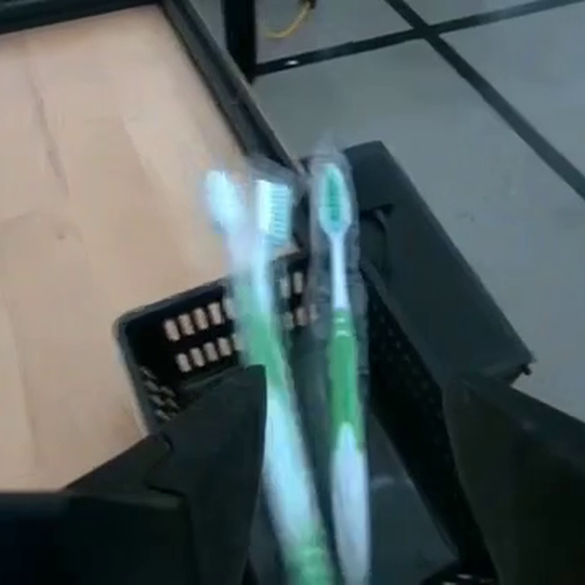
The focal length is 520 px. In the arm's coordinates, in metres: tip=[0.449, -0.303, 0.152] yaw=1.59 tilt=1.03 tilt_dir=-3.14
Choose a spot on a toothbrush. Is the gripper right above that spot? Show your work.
Toothbrush: at (350, 476)
Where the gripper would land: (323, 528)
Offset right in the image ≈ 0.010 m
Offset up in the image ≈ 0.017 m
Image right, in the arm's axes = (cos(yaw), sin(yaw)) = (cos(1.59), sin(1.59)) = (-0.019, 1.000)
Image up, in the arm's axes = (-sin(yaw), cos(yaw)) = (-1.000, -0.019)
Move = offset right × image right + offset up × image up = 0.010 × (-0.019, 1.000) + 0.017 × (-1.000, -0.019) = (-0.017, 0.010) m
Goal = tip + move = (0.449, -0.303) + (-0.017, 0.010) = (0.432, -0.293) m
Length of the move = √((-0.017)² + 0.010²) = 0.01972 m
Lined up (within 0.02 m)? 0.01972 < 0.02, so yes
